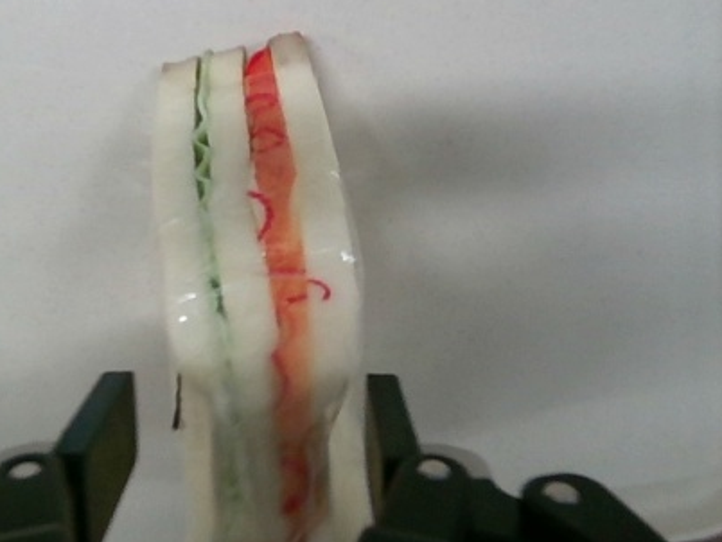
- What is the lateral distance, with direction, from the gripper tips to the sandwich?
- 0.2 cm to the right.
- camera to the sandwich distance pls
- Roughly 15.8 cm.
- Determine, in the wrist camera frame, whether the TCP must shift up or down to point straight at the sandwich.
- Up.
